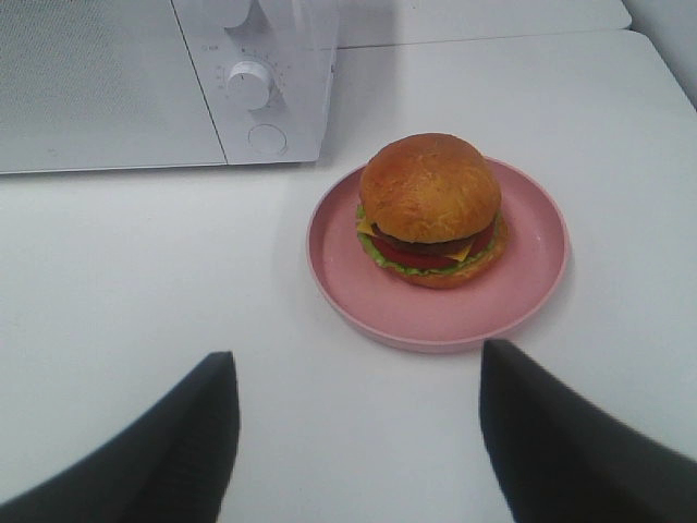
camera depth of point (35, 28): 17 inches
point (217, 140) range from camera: 20 inches
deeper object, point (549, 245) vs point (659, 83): point (659, 83)
